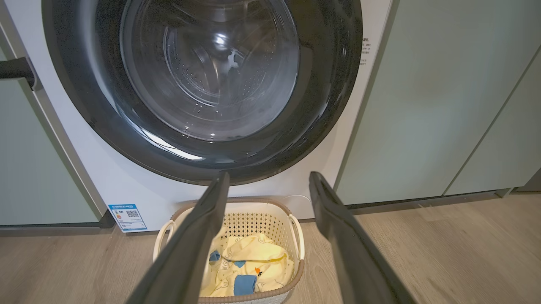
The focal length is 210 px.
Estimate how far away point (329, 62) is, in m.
0.341
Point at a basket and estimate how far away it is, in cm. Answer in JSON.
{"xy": [241, 199], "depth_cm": 54.4}
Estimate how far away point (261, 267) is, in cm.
47.7
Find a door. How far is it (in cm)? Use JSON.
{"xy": [334, 84], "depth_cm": 35.7}
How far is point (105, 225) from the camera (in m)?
0.606
